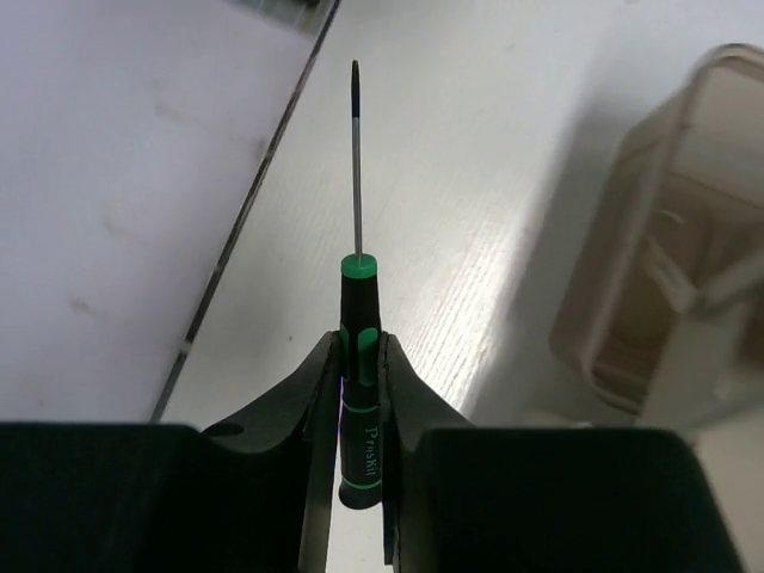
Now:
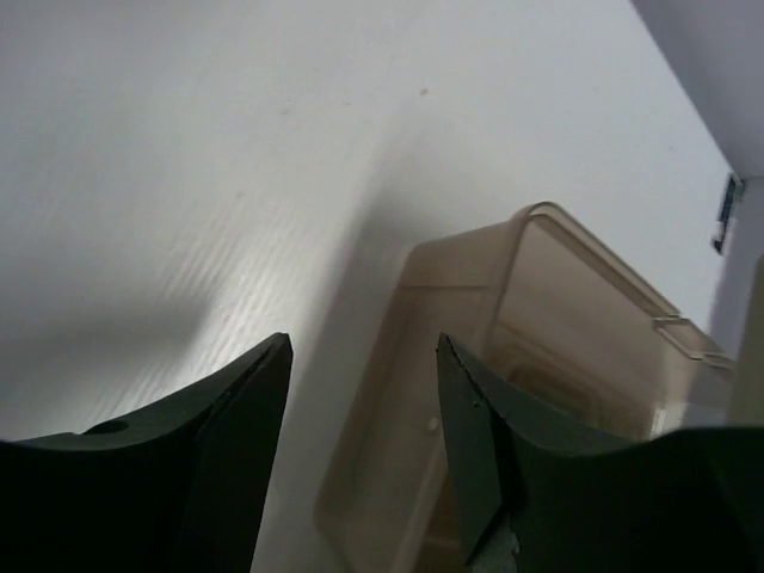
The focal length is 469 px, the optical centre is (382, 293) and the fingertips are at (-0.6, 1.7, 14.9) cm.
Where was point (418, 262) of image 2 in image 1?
[628, 141]
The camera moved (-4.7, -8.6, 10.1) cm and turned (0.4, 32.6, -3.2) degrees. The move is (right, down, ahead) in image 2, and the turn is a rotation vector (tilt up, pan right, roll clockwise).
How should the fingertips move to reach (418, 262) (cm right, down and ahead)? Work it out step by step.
In image 1: (628, 141)
Lens distortion: small
With the camera's turn undone = (628, 141) rotated by (-0.4, -32.6, 3.2) degrees = (348, 167)
Parallax in y = 167 - 262 = -95 px
Pixels from centre = 167 - 293 = -126 px
Depth = (focal length * move down - pixels from centre * move ahead) / parallax = (469 * (-8.6) - (-126) * 10.1) / (-95) = (-4033.4 - (-1272.6)) / (-95) = -2760.8 / (-95) = 29.1 cm
Right of the camera = (x - centre x) * depth / focal length = (418 - 382) * 29.1 / 469 = 2.2 cm
Down from the camera = (y - centre y) * depth / focal length = (262 - 293) * 29.1 / 469 = -1.9 cm
From the fingertips = (right, down, depth) - fingertips = (2.2, -1.9, 29.1) - (-0.6, 1.7, 14.9) = (2.8, -3.6, 14.2) cm
Between the fingers? no
